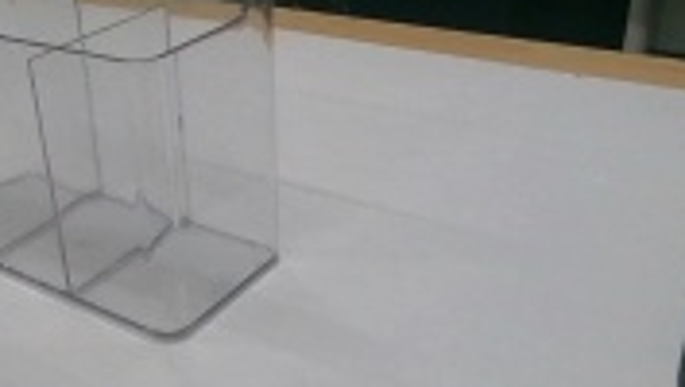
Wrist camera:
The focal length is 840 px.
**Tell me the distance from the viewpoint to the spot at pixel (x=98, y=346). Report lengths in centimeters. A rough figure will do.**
24 centimeters

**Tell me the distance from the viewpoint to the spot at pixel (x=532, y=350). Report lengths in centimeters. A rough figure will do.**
24 centimeters

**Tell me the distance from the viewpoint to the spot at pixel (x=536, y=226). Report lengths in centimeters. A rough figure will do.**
30 centimeters

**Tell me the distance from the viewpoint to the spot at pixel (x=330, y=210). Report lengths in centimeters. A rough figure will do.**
31 centimeters

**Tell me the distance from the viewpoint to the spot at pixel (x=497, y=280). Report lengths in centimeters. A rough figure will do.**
27 centimeters

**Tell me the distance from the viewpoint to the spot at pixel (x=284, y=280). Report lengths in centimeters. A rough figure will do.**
27 centimeters

